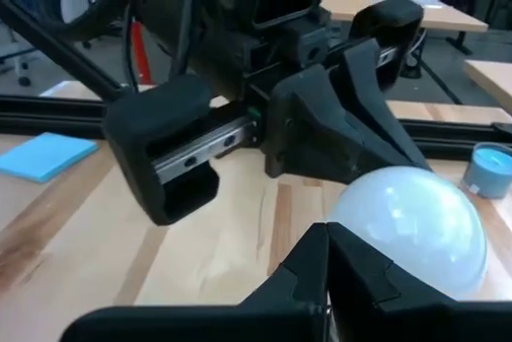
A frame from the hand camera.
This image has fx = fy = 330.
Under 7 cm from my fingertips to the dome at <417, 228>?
yes

